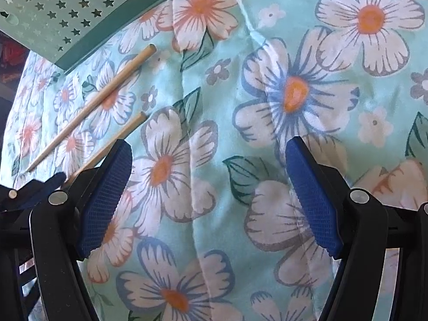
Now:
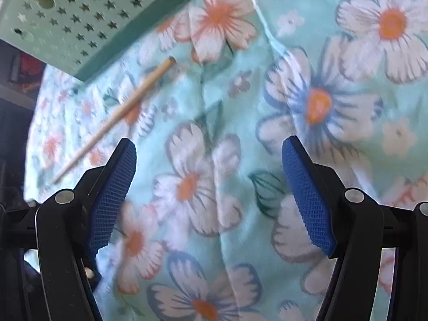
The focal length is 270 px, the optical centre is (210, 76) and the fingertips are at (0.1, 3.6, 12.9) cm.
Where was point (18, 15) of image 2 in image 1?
out of view
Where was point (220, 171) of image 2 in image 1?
[196, 156]
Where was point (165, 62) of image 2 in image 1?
[145, 49]
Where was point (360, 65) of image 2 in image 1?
[337, 57]
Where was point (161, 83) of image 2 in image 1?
[140, 70]
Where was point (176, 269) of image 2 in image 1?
[147, 255]
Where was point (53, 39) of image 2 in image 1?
[37, 23]
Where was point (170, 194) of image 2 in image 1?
[144, 179]
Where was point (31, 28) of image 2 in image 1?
[17, 11]
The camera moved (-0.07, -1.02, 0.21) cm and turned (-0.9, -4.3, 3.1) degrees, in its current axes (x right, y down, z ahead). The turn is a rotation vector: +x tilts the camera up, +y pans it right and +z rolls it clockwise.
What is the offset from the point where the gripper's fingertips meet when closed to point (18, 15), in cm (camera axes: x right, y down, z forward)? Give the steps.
Match in image 1: out of view, so can't triangulate
Depth: about 20.9 cm
Right of the camera: about -18.7 cm
Down from the camera: about -5.9 cm
Offset = (right, down, depth) - fingertips = (-18.7, -5.9, 20.9) - (0.1, 3.6, 12.9) = (-18.8, -9.5, 8.0) cm
Between the fingers? no
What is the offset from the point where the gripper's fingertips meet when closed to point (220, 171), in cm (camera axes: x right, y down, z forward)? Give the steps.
Match in image 1: (196, 156)
Lens distortion: small
With the camera's turn undone = (196, 156) rotated by (0.9, 4.3, -3.1) degrees = (220, 151)
Disparity in y = 151 - 171 = -20 px
Pixels from centre = 151 - 76 = 75 px
Depth = (focal length * move down - pixels from centre * move ahead) / disparity = (270 * (-1.02) - 75 * 0.21) / (-20) = (-275.4 - 15.75) / (-20) = -291.15 / (-20) = 14.6 cm
Right of the camera: about 0.6 cm
Down from the camera: about 5.4 cm
Offset = (right, down, depth) - fingertips = (0.6, 5.4, 14.6) - (0.1, 3.6, 12.9) = (0.5, 1.8, 1.7) cm
Between the fingers? no
